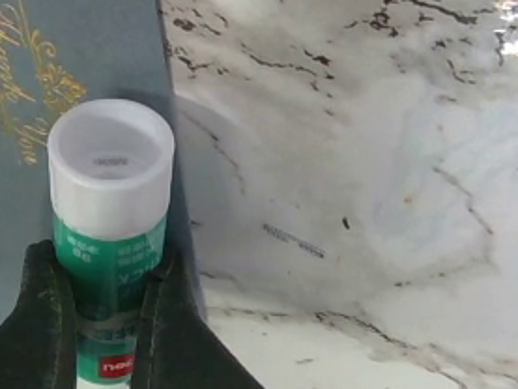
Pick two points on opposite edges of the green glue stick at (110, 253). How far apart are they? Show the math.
Real span: about 1.8 cm
Edge pixels: (55, 248), (159, 259)
Span in pixels = sqrt((159 - 55)^2 + (259 - 248)^2) = 105 px
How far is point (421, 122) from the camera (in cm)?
11.2
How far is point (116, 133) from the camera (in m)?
0.113
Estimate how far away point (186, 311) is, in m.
0.109
